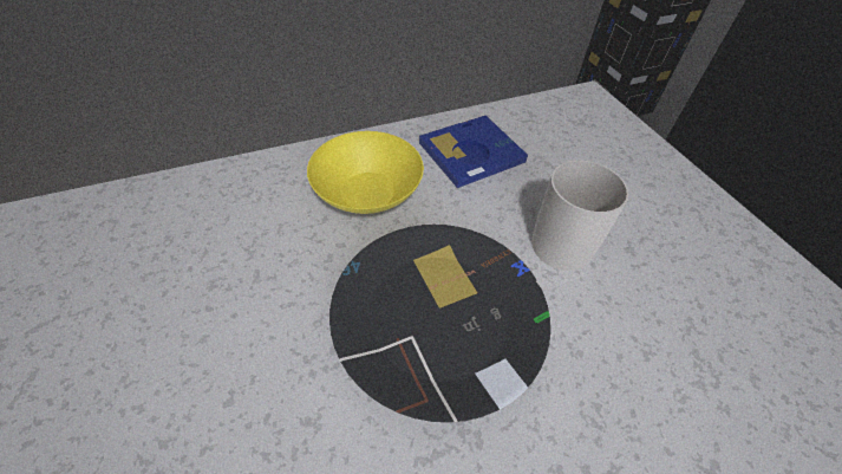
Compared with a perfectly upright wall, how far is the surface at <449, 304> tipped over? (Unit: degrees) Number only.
90

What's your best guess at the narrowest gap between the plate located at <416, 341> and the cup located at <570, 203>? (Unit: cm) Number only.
2

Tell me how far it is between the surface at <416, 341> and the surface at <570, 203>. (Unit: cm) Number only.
14

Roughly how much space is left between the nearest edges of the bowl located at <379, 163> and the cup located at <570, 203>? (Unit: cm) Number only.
10

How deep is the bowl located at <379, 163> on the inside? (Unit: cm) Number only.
3

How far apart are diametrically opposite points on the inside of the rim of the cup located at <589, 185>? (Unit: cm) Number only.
5

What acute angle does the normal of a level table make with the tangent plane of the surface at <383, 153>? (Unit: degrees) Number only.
43

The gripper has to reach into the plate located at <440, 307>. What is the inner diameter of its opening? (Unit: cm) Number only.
15

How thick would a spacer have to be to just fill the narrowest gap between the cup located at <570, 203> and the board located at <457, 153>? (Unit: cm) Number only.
7

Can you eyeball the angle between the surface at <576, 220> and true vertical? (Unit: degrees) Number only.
0

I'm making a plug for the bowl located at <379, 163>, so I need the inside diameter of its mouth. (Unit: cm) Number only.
9

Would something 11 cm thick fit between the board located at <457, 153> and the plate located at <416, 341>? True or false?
False

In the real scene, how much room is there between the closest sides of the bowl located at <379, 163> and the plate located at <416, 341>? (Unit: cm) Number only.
2

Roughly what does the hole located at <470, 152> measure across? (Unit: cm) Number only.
4

